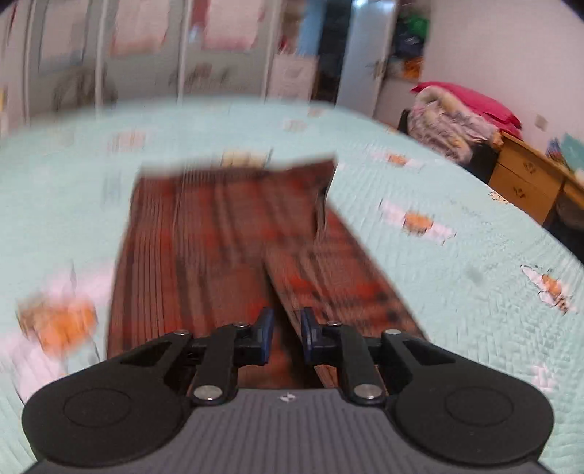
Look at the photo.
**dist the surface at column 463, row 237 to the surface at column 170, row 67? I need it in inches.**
The surface at column 170, row 67 lies at a distance from the surface at column 463, row 237 of about 83.5 in.

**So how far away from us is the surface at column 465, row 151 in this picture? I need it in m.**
The z-distance from the camera to the surface at column 465, row 151 is 1.160 m.

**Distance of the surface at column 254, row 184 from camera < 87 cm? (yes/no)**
Yes.

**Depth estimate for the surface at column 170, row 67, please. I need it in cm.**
Measured from the camera, the surface at column 170, row 67 is 155.9 cm away.

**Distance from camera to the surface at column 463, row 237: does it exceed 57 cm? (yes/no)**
No.

